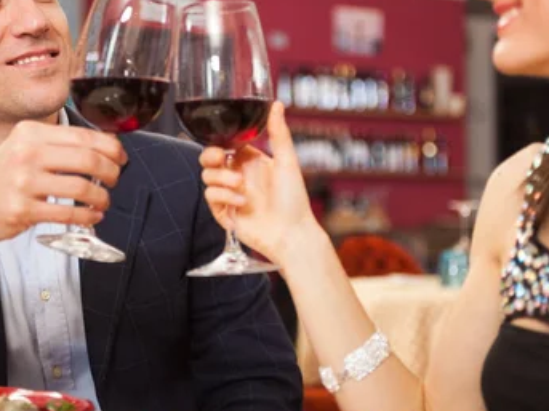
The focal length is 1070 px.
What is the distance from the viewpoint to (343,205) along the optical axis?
9.30 meters

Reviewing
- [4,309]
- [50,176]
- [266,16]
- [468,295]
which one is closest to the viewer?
[50,176]

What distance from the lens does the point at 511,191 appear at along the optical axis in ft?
4.98

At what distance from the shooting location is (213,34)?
133cm

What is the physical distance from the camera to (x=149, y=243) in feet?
6.32

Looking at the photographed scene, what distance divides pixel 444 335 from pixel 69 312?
2.31 ft

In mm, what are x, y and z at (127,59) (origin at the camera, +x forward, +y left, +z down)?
(1294, 180, -178)

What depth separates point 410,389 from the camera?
4.51 ft

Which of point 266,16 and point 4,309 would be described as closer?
point 4,309

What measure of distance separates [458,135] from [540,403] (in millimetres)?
9208

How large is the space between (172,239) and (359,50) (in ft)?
26.2

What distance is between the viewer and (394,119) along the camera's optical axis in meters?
9.86

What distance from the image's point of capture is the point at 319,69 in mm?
9460

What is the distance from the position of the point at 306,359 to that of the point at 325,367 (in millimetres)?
2782

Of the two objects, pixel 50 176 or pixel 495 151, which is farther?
pixel 495 151

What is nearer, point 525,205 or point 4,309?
point 525,205

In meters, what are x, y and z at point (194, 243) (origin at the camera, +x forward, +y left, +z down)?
(1.99, 0.15, 0.07)

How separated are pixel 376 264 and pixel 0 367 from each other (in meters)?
3.02

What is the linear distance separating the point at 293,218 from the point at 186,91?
0.69 ft

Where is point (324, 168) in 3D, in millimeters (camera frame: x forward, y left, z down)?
(9313, -430, -320)

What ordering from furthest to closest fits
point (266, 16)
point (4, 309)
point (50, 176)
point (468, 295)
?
point (266, 16) → point (4, 309) → point (468, 295) → point (50, 176)

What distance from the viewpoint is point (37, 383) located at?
6.01 ft

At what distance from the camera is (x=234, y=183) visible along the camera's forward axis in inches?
52.6
